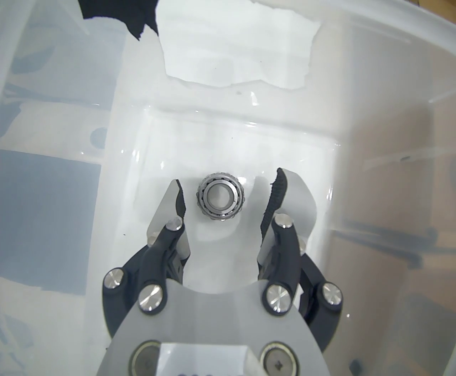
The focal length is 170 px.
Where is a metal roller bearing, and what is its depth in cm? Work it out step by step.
Location: (221, 201)
Opposite edges: (217, 172), (223, 220)
Apparent size = √((223 - 217)² + (220 - 172)²) = 48 px
True size ≈ 3.6 cm
Distance = focal length · true size / apparent size = 170 · 3.6 / 48 = 12.8 cm
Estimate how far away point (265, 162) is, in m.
0.14
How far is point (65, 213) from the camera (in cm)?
14.0
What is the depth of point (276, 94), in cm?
13.9
